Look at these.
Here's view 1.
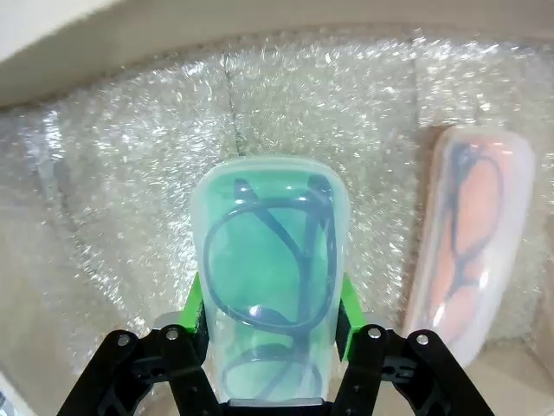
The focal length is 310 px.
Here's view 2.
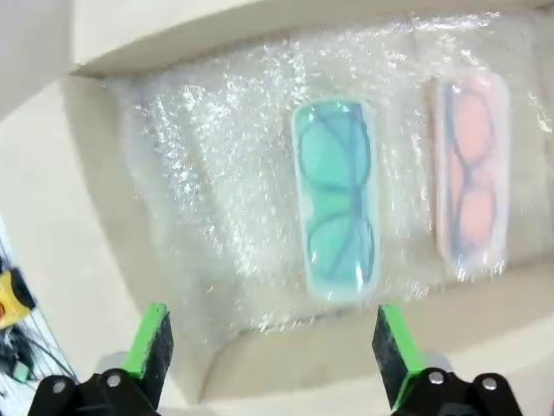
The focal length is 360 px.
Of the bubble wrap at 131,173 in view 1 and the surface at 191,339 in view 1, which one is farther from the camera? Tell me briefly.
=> That's the bubble wrap at 131,173 in view 1.
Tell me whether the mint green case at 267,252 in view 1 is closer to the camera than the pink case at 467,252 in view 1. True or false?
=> true
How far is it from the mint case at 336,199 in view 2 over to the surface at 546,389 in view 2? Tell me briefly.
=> Somewhere around 40.5 centimetres.
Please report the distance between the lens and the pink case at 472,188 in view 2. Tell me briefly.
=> The depth is 25.6 centimetres.
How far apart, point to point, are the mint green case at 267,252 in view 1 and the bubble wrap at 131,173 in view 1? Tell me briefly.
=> ~9.7 centimetres
